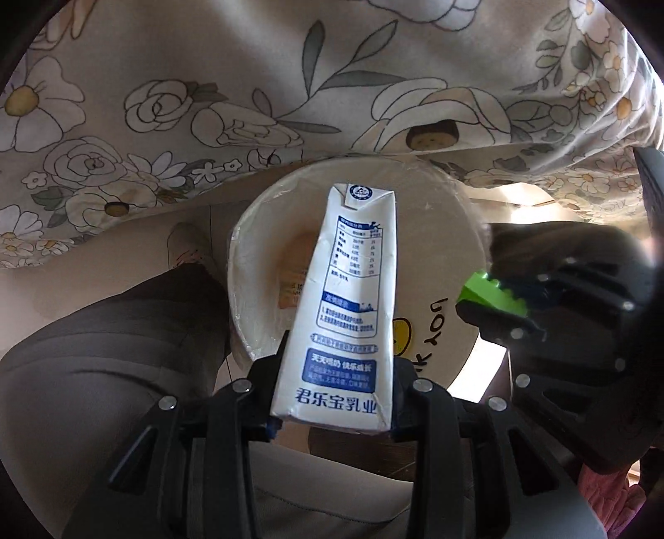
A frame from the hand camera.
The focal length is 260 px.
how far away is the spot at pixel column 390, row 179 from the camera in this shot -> About 9.0 in from the camera.
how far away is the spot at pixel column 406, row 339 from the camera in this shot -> About 12.6 in from the camera.
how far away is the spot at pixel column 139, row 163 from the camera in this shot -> About 4.1 in from the camera.
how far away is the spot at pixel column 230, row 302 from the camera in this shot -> About 7.0 in from the camera.
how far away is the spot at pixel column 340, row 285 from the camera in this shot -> About 3.7 in from the camera.
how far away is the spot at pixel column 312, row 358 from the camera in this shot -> About 3.0 in from the camera.
